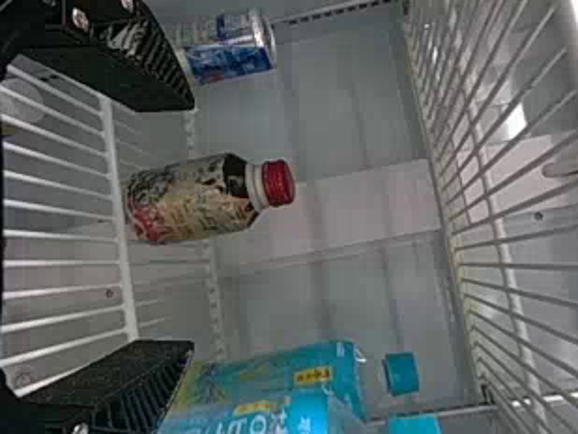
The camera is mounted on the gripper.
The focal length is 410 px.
For a 100 mm opening, is the bottle narrow enough? (yes/no)

Yes.

What's the overall length of the bottle? Reply in plain English.

Around 133 mm, longest side.

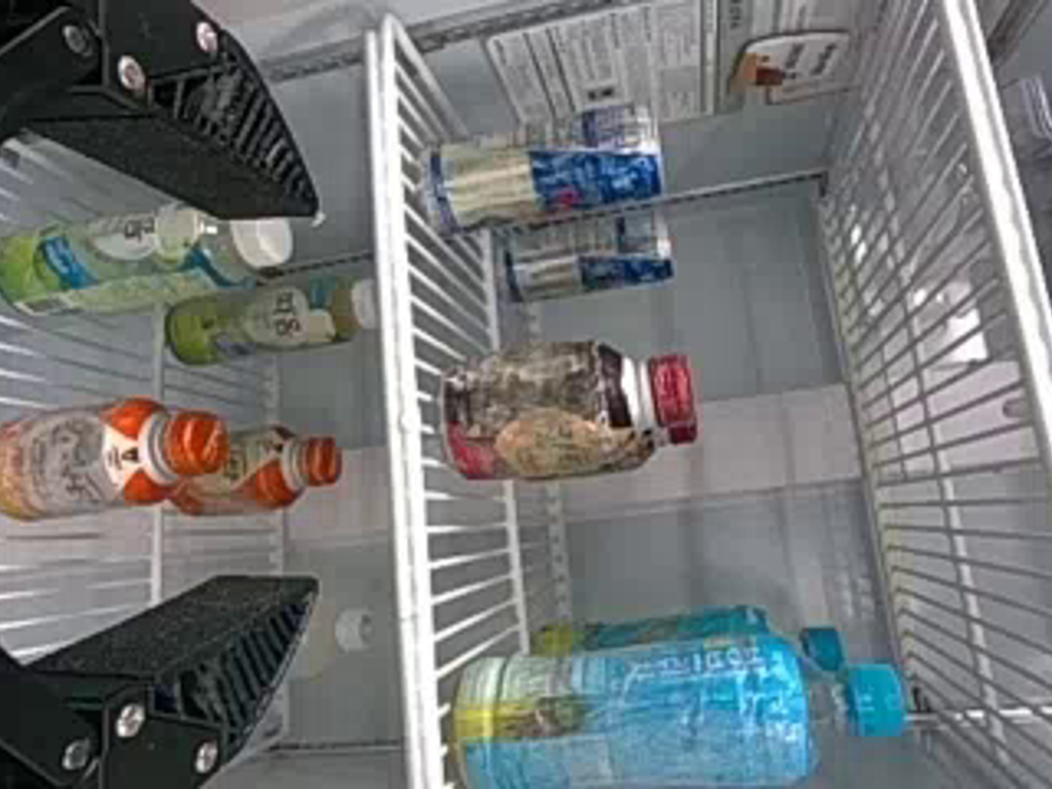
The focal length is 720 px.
For a 50 mm opening, is the red-capped bottle narrow enough? (yes/no)

No.

What's the overall length of the red-capped bottle? Reply in plain English.

Around 130 mm, longest side.

